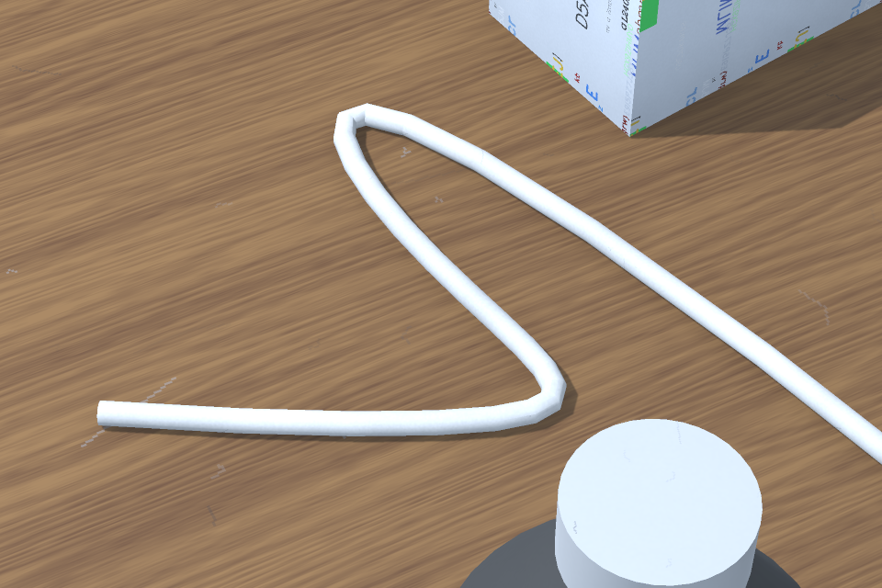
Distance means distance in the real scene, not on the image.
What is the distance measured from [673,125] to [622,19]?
4.4 centimetres

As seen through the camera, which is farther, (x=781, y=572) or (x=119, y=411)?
(x=119, y=411)

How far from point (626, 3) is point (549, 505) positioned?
145mm

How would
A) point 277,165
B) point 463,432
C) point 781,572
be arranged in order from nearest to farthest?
point 781,572 → point 463,432 → point 277,165

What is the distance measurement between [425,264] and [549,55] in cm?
9.1

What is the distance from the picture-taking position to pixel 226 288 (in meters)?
0.543

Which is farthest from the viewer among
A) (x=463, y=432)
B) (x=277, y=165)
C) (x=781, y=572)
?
(x=277, y=165)

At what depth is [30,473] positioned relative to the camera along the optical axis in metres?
0.502

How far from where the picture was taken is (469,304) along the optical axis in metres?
0.532

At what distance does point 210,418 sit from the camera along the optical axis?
50.5 centimetres

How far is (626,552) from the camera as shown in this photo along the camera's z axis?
28.6cm

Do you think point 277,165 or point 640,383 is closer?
point 640,383

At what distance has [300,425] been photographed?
19.86 inches

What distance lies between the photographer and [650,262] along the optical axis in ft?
1.770

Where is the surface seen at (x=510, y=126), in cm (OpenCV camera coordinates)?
(2.0, -4.9, 58.4)

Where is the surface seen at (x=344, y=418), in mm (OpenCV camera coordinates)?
(-25, 32, 504)

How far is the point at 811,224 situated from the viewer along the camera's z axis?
1.828 feet

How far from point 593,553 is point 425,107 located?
12.52 inches

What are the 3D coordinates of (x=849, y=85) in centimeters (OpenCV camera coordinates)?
(12.2, -6.2, 59.5)

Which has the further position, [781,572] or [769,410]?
[769,410]

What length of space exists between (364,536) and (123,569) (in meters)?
0.059

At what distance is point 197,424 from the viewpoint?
506 mm

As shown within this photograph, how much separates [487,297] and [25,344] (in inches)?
4.88
